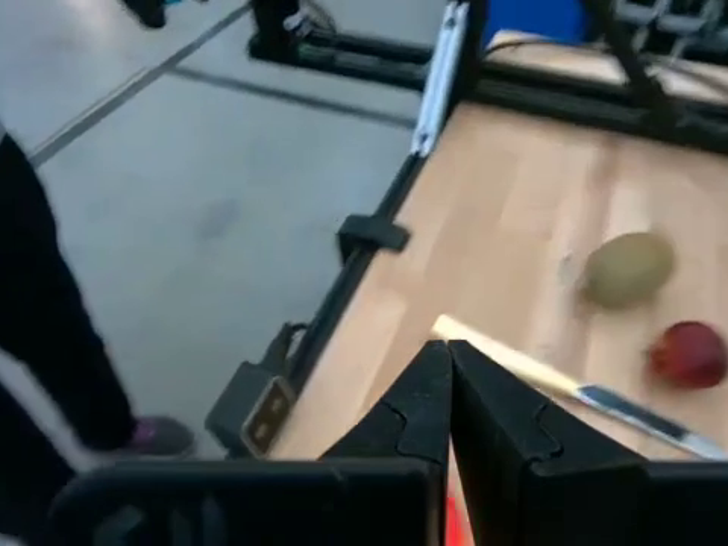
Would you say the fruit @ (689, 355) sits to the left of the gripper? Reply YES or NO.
NO
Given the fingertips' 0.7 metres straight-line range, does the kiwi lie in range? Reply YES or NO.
YES
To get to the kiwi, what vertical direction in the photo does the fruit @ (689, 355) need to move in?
up
